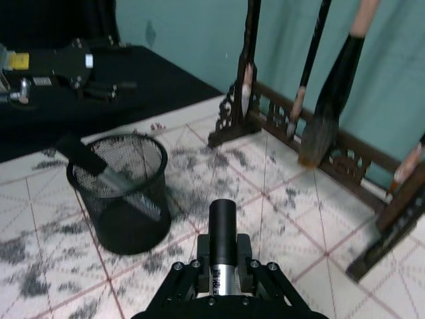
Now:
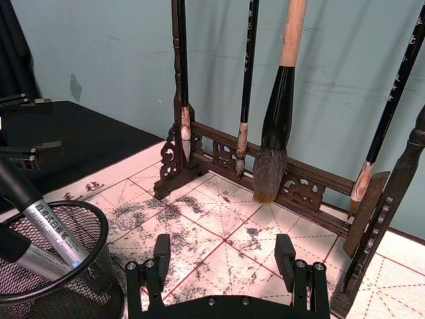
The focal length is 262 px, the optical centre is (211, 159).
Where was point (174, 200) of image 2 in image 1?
[224, 151]
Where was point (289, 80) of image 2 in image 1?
[355, 51]
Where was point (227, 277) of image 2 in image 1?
[259, 224]
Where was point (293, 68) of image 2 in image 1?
[362, 39]
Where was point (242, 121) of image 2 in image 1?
[300, 86]
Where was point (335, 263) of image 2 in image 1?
[364, 235]
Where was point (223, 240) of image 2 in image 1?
[262, 194]
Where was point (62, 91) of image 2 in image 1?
[137, 35]
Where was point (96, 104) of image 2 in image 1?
[167, 51]
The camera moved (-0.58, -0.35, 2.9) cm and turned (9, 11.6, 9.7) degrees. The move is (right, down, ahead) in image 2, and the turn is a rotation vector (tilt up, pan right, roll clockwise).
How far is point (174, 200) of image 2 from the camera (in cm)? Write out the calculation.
Match in image 1: (224, 151)
Lens distortion: small
Without the rotation = (224, 151) rotated by (-9, -11.6, -9.7) degrees = (173, 195)
Disparity in y = 195 − 200 = -5 px, too small to triangulate
Estimated depth ≈ 38.0 cm
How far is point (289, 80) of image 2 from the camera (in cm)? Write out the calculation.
Match in image 1: (355, 51)
Lens distortion: small
Without the rotation = (355, 51) rotated by (-9, -11.6, -9.7) degrees = (273, 87)
Disparity in x = 273 − 289 = -16 px
Pixels from centre = 273 − 211 = 62 px
Depth = (focal length × move right − pixels from centre × move ahead) ÷ disparity = (262 × (-0.58) − 62 × 2.9) ÷ (-16) = (-151.96 − 179.8) ÷ (-16) = -331.76 ÷ (-16) = 20.7 cm
